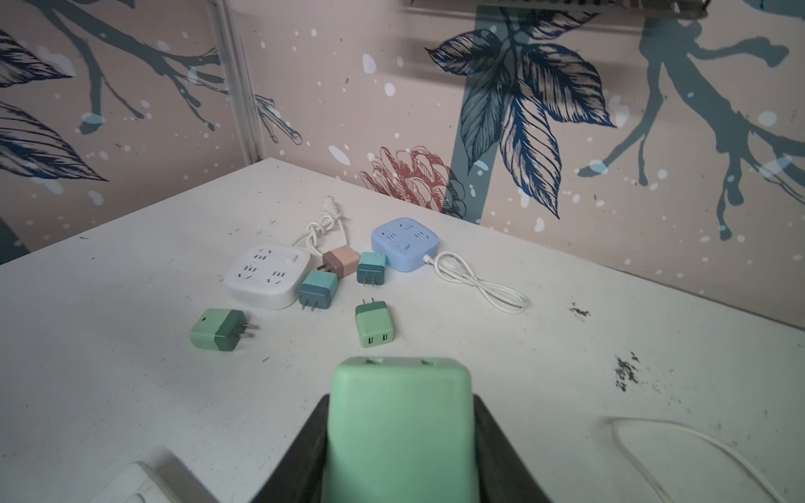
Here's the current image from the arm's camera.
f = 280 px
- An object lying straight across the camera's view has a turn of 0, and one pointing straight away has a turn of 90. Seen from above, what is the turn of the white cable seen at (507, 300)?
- 34°
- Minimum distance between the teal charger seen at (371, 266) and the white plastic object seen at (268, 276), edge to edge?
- 6.8 cm
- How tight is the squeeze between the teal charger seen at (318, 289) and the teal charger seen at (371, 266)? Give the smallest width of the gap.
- 3.4 cm
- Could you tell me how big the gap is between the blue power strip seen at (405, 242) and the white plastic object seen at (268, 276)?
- 10.6 cm
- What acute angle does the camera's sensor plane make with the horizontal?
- 52°
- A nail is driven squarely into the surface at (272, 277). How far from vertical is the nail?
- 0°
